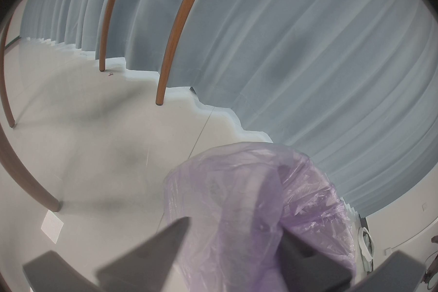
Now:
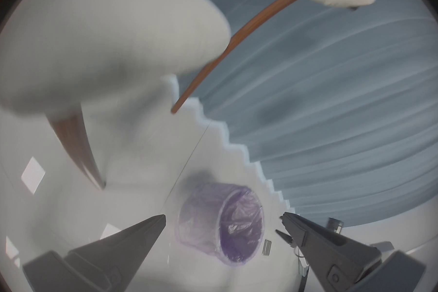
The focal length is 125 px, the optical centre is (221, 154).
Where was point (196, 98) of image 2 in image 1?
[187, 88]
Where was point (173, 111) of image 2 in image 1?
[159, 102]
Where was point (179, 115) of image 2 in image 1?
[168, 107]
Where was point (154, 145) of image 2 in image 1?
[133, 142]
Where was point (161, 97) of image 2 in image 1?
[143, 93]
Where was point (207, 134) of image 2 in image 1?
[211, 123]
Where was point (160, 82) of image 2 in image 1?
[141, 82]
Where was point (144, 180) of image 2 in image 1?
[115, 195]
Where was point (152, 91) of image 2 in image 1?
[131, 90]
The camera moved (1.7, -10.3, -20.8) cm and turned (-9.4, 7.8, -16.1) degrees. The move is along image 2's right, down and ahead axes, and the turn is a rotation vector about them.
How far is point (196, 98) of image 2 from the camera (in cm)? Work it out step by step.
Same point in image 1: (187, 88)
Lens distortion: too large to triangulate
Depth: about 63.3 cm
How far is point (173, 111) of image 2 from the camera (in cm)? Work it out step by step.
Same point in image 1: (159, 102)
Lens distortion: too large to triangulate
Depth: about 52.7 cm
